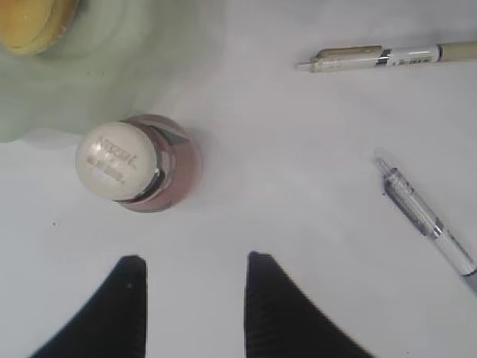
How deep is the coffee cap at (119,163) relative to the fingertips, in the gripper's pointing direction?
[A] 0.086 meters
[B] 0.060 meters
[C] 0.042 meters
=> A
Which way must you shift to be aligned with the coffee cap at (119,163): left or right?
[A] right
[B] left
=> B
